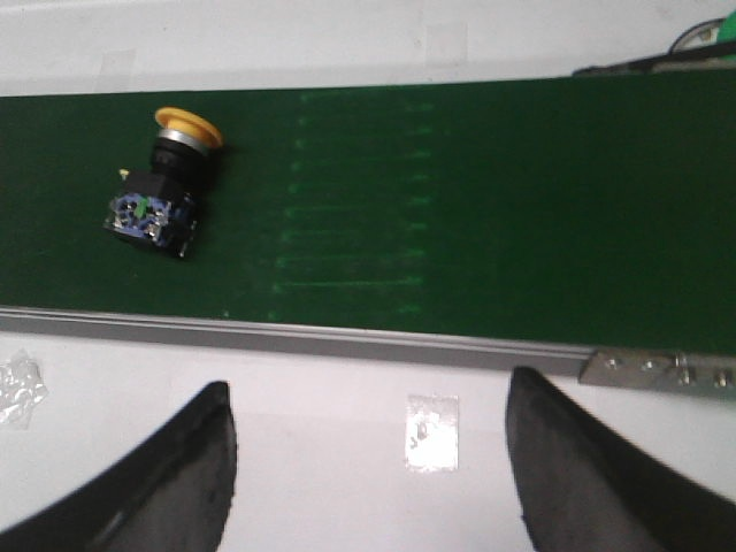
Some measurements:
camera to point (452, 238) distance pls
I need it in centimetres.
Its depth is about 28.8 centimetres.
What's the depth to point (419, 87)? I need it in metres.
It's 0.323 metres away.
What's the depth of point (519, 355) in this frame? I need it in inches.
Somewhere near 12.3 inches.
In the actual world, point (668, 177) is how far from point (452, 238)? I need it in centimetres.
approx 10.9 centimetres
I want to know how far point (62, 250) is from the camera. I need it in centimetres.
The camera is 33.1 centimetres from point (62, 250).
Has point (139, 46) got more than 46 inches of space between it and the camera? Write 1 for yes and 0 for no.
0
